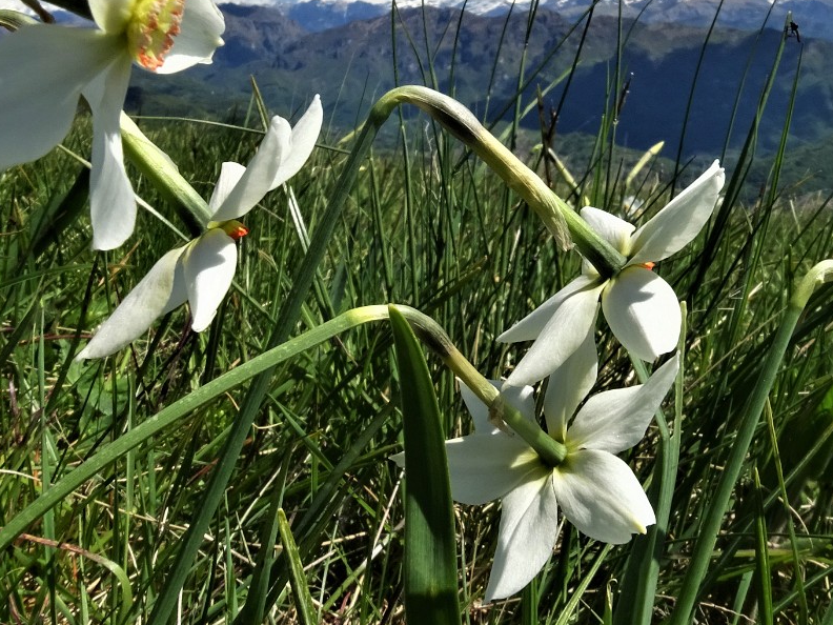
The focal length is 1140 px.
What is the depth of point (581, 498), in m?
0.23
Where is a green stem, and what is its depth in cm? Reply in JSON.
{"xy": [90, 472], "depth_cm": 18.5}
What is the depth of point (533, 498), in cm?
23.7
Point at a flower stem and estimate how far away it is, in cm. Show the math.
Location: (484, 388)
Edge pixels: (394, 306), (561, 462)
Span in the image = sqrt((561 - 394)^2 + (462 - 306)^2) = 229 px
Real span: about 4.4 cm
Depth = focal length * real span / span in the image = 1140 * 4.4 / 229 = 21.9 cm
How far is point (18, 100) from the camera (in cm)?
16.0
